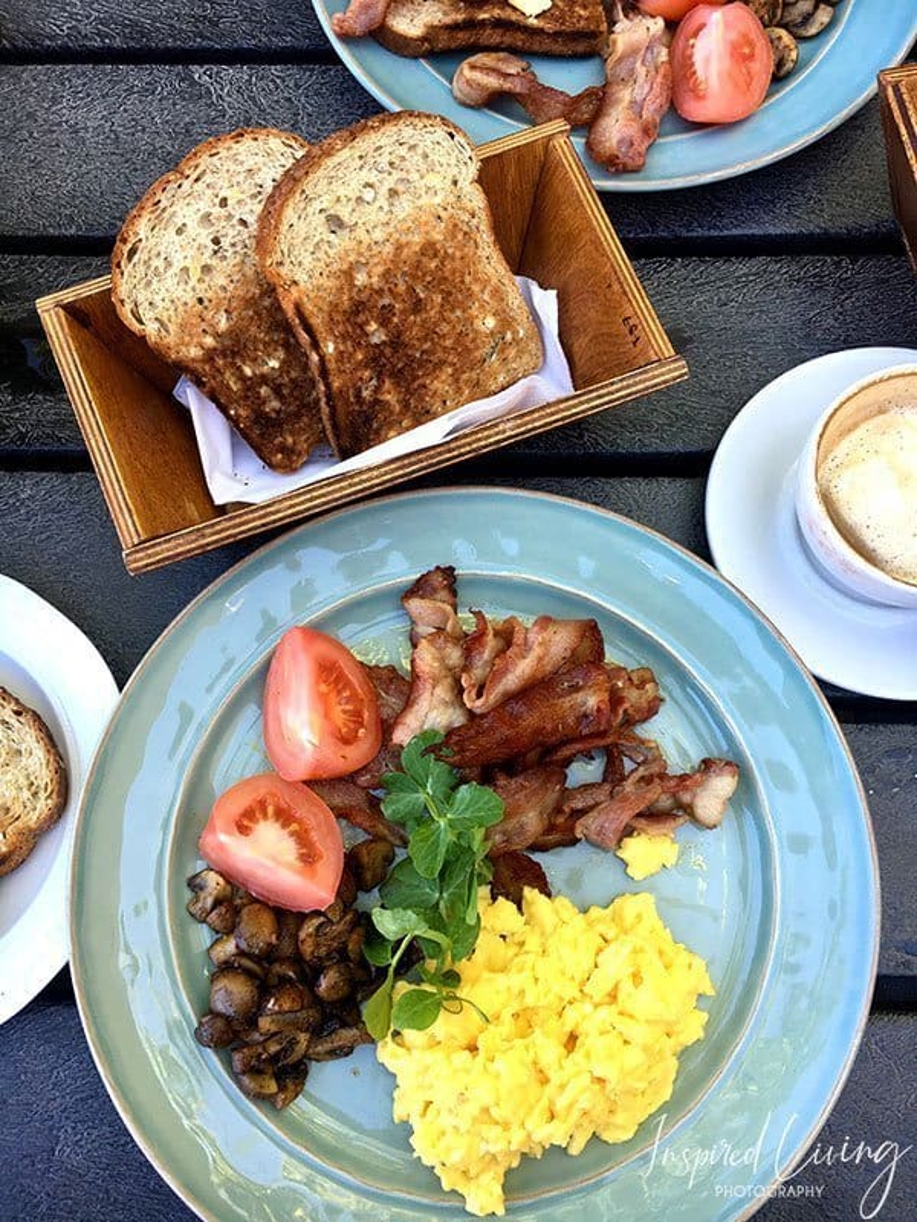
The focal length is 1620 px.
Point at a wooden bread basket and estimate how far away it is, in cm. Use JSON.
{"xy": [528, 242], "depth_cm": 61.4}
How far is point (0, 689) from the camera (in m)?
0.590
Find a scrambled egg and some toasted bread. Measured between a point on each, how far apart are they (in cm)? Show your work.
Scrambled egg: pixel (549, 1039), depth ≈ 53.9 cm
Toasted bread: pixel (396, 277), depth ≈ 58.7 cm
Offset across the image ≈ 26.9 cm
Depth offset = 58.7 − 53.9 = 4.8 cm
Distance = √(offset across the image² + depth offset²) = √(26.9² + 4.8²) = 27.3 cm
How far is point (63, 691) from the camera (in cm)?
59.7
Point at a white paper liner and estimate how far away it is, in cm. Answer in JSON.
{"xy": [323, 463], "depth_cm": 60.6}
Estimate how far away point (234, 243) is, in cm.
58.1
